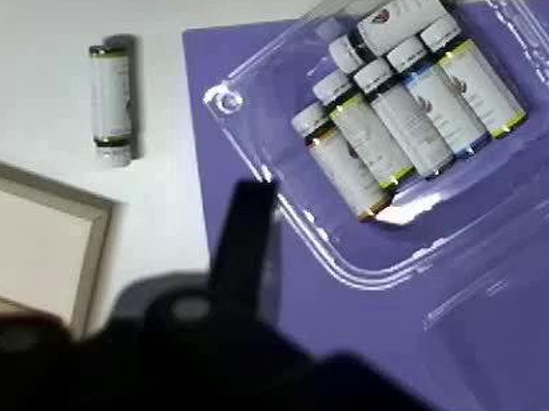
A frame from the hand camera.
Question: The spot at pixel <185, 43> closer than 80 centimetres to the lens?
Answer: Yep

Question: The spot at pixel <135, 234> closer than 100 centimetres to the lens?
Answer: Yep

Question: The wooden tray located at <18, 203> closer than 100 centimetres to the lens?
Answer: Yep

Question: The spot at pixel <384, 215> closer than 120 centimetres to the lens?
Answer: Yep

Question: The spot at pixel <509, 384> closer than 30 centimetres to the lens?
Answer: Nope

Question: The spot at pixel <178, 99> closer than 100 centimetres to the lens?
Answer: Yep

